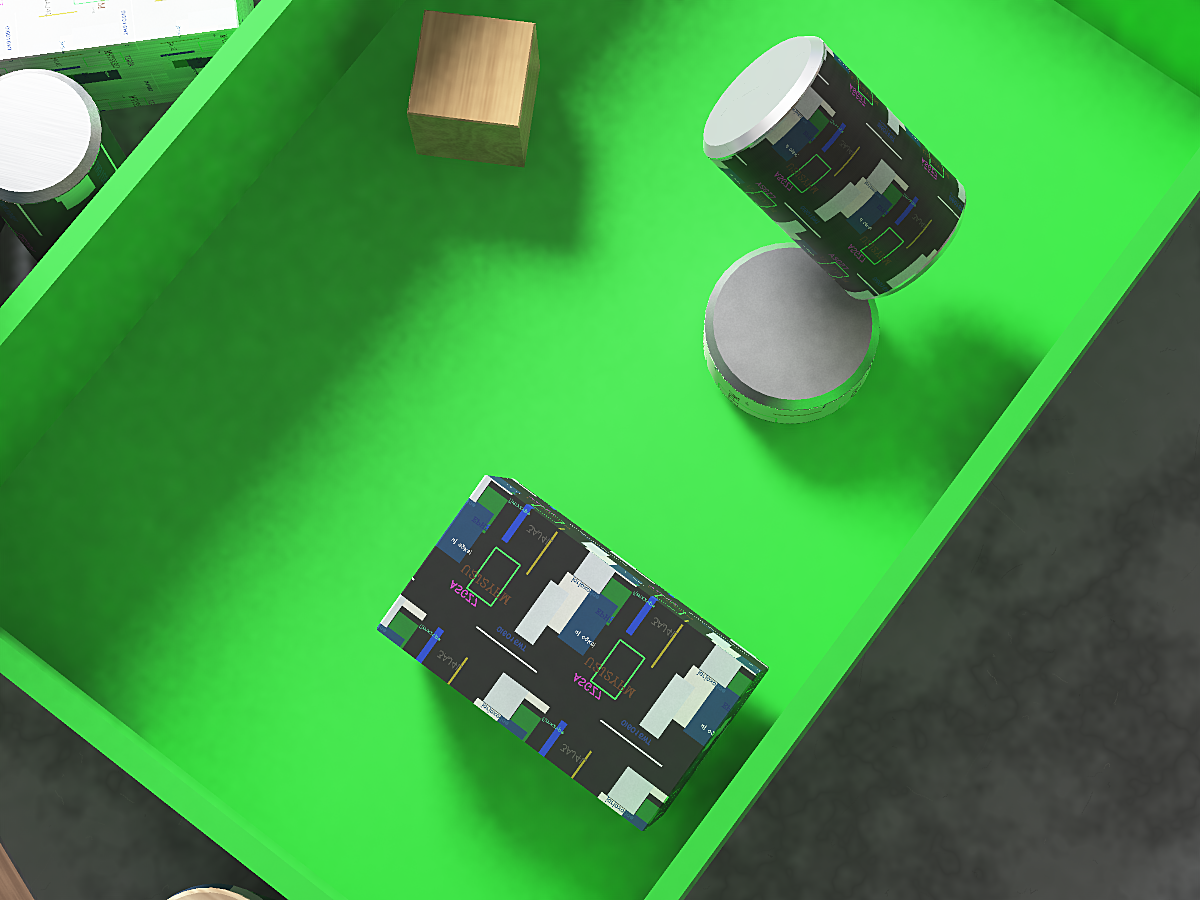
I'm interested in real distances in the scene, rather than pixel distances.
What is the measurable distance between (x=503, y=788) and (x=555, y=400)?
193mm

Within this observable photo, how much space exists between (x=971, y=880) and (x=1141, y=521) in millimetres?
195

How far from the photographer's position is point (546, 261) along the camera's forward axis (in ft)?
3.854

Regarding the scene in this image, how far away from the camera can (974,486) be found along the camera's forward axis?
1.024 meters

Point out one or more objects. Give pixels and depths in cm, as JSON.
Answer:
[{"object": "box", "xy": [572, 649], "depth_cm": 105.4}]

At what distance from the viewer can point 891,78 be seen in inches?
47.06

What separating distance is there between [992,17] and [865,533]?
281mm

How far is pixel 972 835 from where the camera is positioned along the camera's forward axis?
1.106 m

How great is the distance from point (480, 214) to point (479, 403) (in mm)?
99

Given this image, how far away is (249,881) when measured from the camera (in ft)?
3.629

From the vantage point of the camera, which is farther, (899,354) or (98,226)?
(899,354)

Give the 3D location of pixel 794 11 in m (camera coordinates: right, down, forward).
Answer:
(0.100, -0.227, 1.205)

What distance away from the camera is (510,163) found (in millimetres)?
1183

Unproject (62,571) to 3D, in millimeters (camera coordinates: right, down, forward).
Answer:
(-263, 59, 1140)

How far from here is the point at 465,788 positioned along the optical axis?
1112mm

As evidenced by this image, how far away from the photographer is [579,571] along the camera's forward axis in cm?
105.5

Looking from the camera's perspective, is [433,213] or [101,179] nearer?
[101,179]

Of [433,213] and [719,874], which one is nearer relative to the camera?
[719,874]
